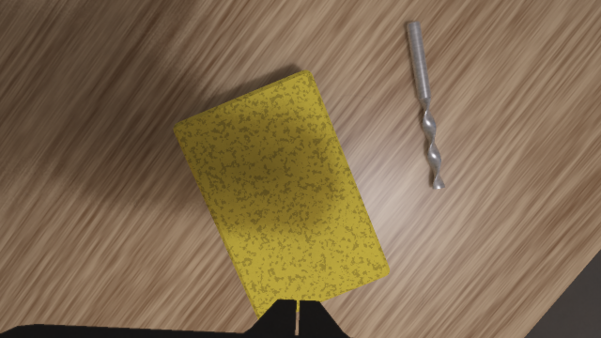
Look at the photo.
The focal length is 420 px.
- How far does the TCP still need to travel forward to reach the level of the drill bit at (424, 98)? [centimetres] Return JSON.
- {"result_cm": 10.0}
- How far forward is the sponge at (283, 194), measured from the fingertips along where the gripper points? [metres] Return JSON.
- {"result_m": 0.078}
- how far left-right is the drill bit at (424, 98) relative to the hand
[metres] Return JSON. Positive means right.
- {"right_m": 0.066}
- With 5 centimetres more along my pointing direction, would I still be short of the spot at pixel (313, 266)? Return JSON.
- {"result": true}
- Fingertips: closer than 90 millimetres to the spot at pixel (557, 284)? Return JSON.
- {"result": false}
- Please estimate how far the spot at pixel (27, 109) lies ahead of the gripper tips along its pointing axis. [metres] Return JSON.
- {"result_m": 0.099}
